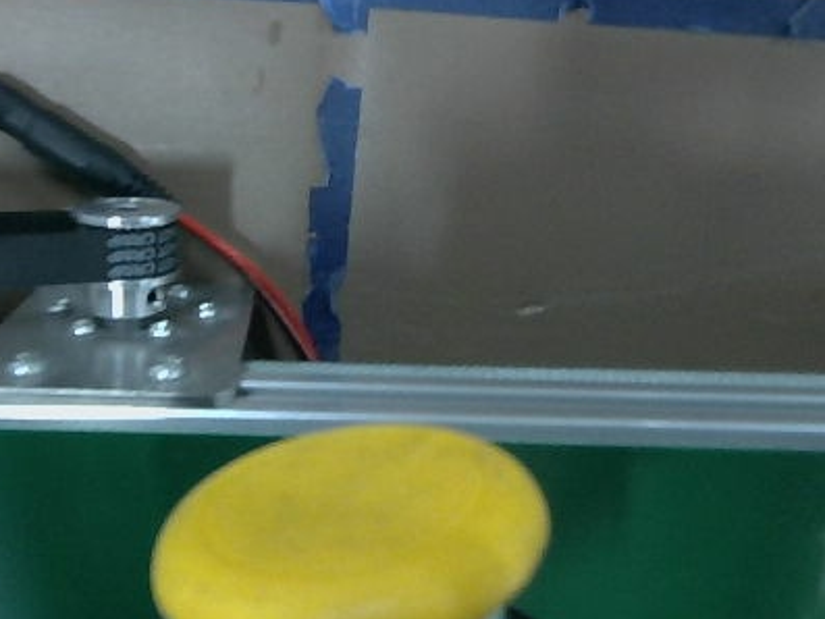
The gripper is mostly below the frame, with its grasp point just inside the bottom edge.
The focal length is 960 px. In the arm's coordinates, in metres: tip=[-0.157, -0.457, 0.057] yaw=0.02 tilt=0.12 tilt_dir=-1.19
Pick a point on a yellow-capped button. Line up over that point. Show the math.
Yellow-capped button: pixel (348, 547)
Going straight down, the gripper lands at: (375, 416)
Gap right in the picture ≈ -0.012 m
Gap up in the picture ≈ 0.031 m (as if seen from straight overhead; perspective puts the point's pixel below the landing spot)
Picture right, in the arm's axes = (cos(yaw), sin(yaw)) = (cos(0.02), sin(0.02)) = (1.000, 0.020)
Picture up, in the arm's axes = (-sin(yaw), cos(yaw)) = (-0.020, 1.000)
Move = gap right × picture right + gap up × picture up = -0.012 × (1.000, 0.020) + 0.031 × (-0.020, 1.000) = (-0.013, 0.031) m
Goal = tip + move = (-0.157, -0.457) + (-0.013, 0.031) = (-0.170, -0.426) m
Distance to move = √((-0.013)² + 0.031²) = 0.034 m
Already lined up (within 0.02 m)? 0.034 ≥ 0.02, so no
